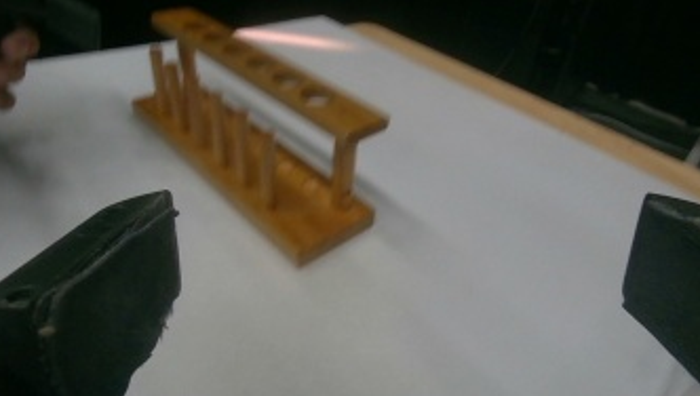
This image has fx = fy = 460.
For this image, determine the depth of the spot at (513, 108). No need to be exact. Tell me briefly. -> Maybe 2 feet.
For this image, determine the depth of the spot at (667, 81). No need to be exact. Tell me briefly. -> Maybe 6 feet.
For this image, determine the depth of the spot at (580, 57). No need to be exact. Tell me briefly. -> Maybe 6 feet.
